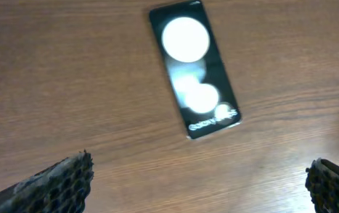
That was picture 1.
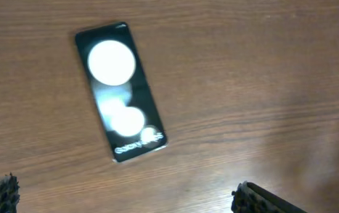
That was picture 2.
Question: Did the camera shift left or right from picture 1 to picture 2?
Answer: right

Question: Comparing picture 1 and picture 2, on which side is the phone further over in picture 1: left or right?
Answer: right

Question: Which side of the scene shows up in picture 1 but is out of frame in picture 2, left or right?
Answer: left

